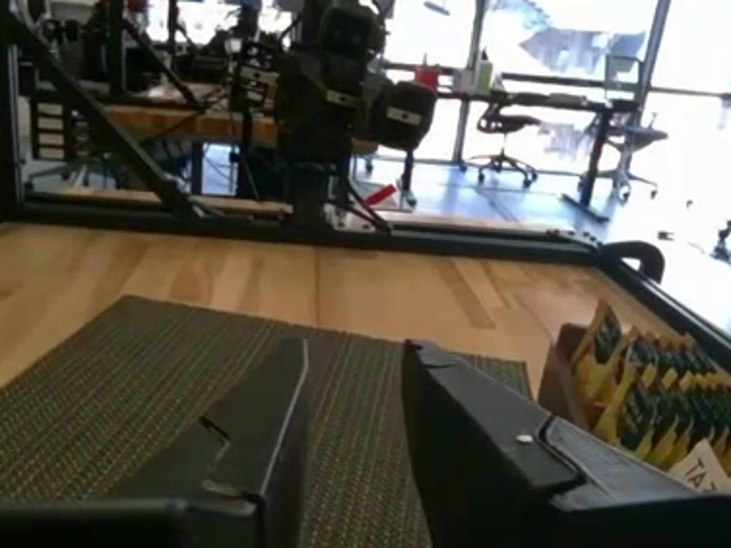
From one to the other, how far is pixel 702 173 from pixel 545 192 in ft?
3.292

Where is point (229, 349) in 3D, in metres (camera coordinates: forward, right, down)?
(0.495, -0.108, 0.060)

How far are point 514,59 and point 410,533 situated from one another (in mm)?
4121

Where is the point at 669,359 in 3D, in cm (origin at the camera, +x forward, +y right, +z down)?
(39.2, 17.9, 5.0)

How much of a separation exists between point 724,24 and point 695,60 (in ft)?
0.838

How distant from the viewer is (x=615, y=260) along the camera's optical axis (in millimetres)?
793

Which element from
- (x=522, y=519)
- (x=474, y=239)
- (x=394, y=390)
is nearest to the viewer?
(x=522, y=519)

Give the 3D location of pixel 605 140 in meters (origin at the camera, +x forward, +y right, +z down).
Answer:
(4.115, 1.499, -0.843)

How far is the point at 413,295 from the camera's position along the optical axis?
0.650 metres

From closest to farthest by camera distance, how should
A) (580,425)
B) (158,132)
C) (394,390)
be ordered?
(580,425), (394,390), (158,132)

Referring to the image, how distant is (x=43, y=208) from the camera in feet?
2.375

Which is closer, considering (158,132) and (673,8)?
(158,132)

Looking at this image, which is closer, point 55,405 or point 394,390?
point 55,405

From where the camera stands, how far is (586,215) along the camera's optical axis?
394.9cm

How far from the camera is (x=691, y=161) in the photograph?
423.2cm

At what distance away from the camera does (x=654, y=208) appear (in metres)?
4.258

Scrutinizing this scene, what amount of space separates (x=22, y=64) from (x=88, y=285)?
1.031 ft

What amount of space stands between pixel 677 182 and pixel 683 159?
15.1cm

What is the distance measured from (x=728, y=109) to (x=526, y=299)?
163.77 inches

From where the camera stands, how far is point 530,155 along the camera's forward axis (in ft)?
13.674

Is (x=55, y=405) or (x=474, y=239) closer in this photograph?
(x=55, y=405)

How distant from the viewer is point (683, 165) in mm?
4244

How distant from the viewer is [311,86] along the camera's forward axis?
566 mm
